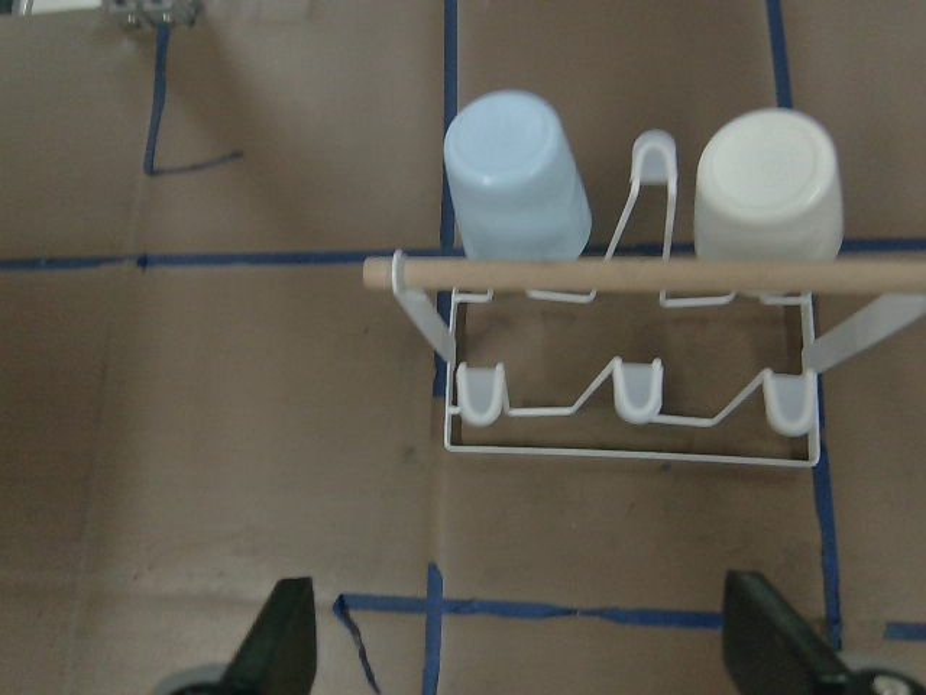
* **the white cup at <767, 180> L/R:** Right
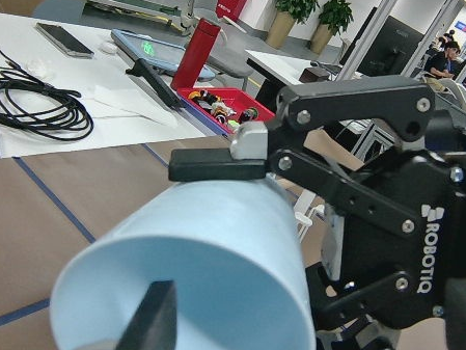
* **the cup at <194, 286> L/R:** Left
